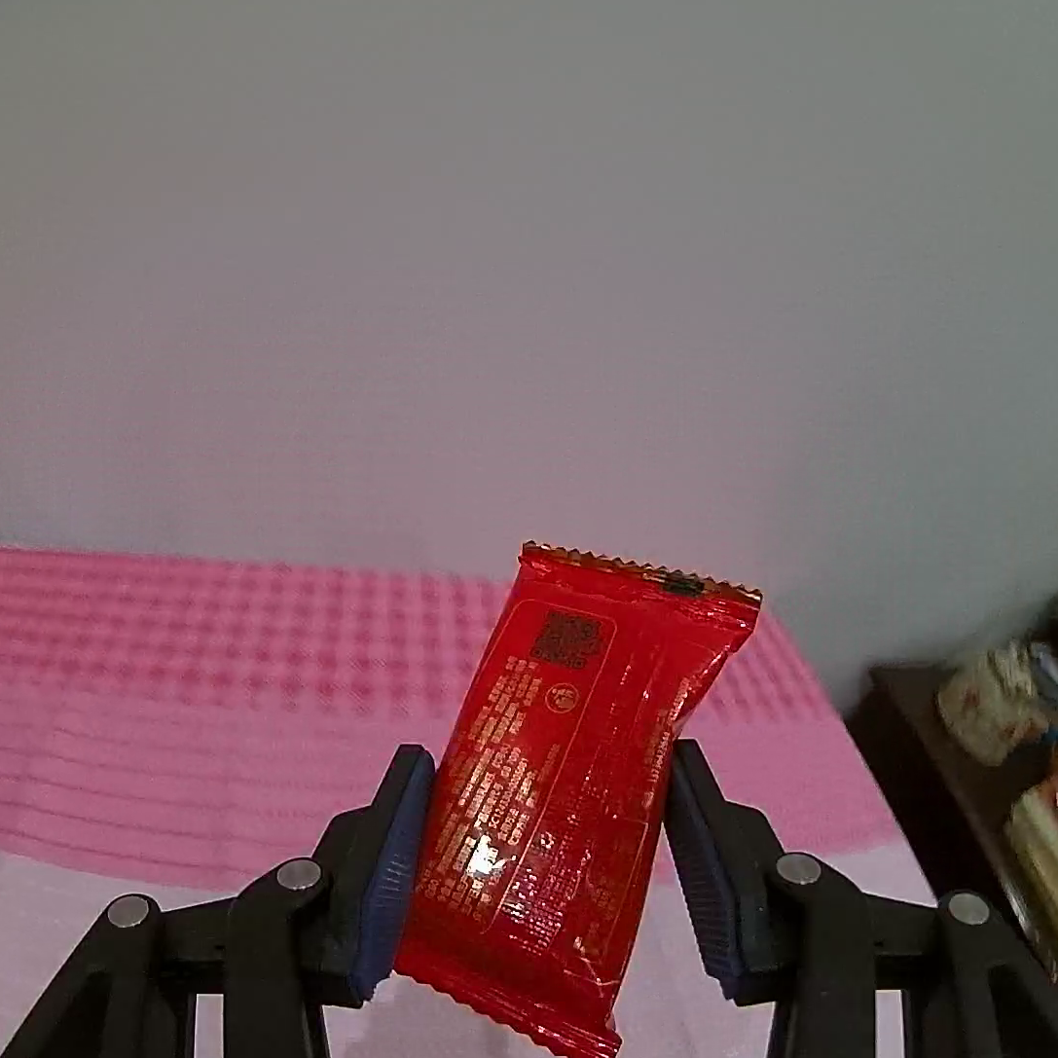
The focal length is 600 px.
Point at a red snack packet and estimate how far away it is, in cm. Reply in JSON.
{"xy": [547, 796], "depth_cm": 10.7}
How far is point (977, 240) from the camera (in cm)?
40.8
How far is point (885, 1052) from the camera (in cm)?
25.8
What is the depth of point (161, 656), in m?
0.39
